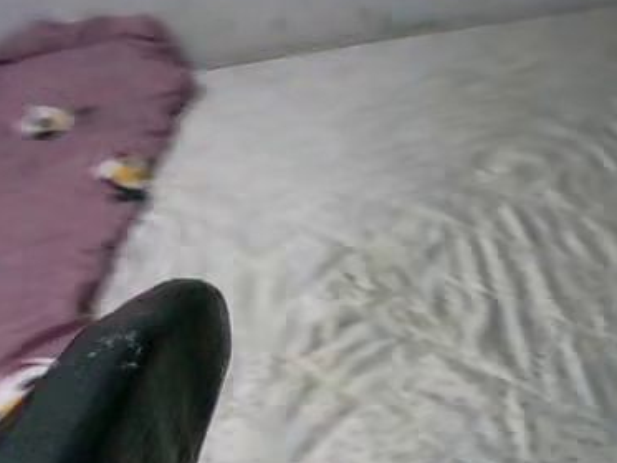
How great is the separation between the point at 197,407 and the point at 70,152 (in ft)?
3.704

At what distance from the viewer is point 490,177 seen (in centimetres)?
88.0

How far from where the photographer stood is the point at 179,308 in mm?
89

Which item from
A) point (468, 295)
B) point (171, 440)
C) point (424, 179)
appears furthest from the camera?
point (424, 179)

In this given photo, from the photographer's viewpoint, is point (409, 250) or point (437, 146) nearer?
point (409, 250)

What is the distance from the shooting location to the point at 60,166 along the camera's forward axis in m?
1.113

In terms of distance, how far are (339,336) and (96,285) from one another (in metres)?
0.331

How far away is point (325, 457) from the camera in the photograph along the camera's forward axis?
56.3cm

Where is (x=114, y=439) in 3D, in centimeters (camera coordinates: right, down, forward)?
(-1.8, 2.0, 6.6)

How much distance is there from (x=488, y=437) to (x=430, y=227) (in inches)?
12.99

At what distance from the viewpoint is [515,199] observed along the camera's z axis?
2.709 ft

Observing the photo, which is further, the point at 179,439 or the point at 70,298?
the point at 70,298

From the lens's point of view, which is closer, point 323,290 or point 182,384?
point 182,384

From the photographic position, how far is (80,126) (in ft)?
4.080

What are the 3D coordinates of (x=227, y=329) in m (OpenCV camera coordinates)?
(-0.013, 0.016, 0.107)

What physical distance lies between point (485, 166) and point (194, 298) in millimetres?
862

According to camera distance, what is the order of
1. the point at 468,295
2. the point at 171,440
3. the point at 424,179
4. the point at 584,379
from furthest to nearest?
the point at 424,179
the point at 468,295
the point at 584,379
the point at 171,440

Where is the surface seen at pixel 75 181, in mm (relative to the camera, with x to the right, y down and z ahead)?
(-342, -72, 1059)

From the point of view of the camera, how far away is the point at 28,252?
93.3cm

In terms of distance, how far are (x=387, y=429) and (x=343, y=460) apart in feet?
0.155

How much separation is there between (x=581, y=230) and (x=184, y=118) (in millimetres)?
777

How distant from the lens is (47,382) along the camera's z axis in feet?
0.237

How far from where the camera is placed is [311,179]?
38.57 inches
